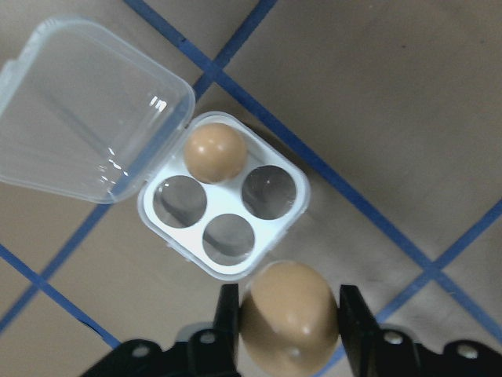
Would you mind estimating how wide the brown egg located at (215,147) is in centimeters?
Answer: 4.1 cm.
